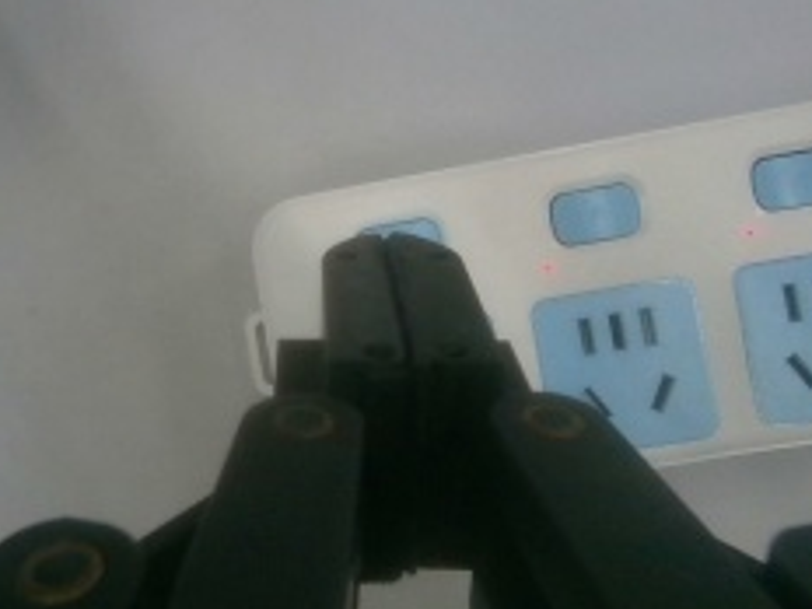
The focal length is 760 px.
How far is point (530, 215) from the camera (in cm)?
16.1
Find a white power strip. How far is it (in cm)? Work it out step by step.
Pixel: (698, 313)
Edge pixels: (634, 137), (692, 460)
Apparent size = √((692 - 634)² + (460 - 137)²) = 328 px
Physical size ≈ 6.9 cm
Depth = focal length × physical size / apparent size = 760 × 6.9 / 328 = 16.0 cm
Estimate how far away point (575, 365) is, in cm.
16.0
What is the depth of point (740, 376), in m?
0.16
